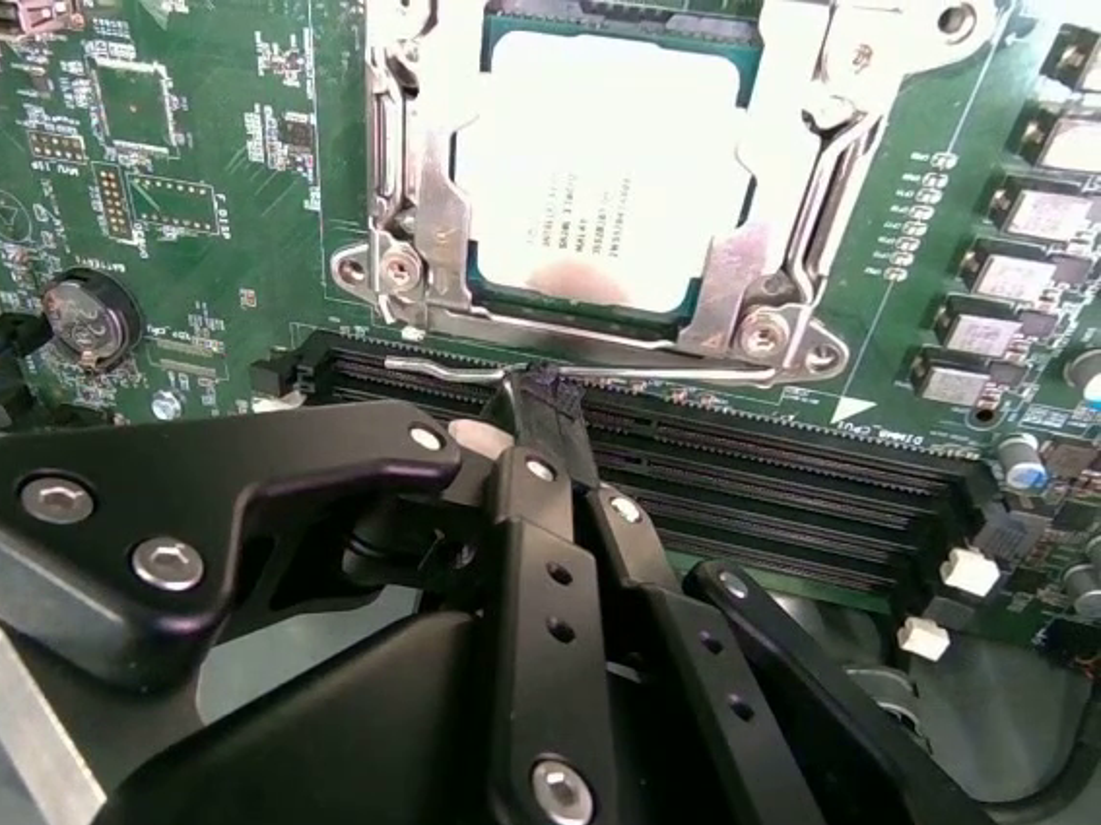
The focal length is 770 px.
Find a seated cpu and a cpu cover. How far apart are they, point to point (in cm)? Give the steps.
Seated cpu: at (608, 165), depth ≈ 12.6 cm
Cpu cover: at (416, 212), depth ≈ 14.1 cm
Difference in the image plane ≈ 3.3 cm
Depth difference = 14.1 - 12.6 = 1.5 cm
Distance = sqrt(difference in the image plane^2 + depth difference^2) = sqrt(3.3^2 + 1.5^2) = 3.6 cm
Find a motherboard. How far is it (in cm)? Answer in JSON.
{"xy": [189, 212], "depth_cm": 16.1}
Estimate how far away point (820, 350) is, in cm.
14.5
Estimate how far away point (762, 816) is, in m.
0.070
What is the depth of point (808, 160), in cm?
12.1
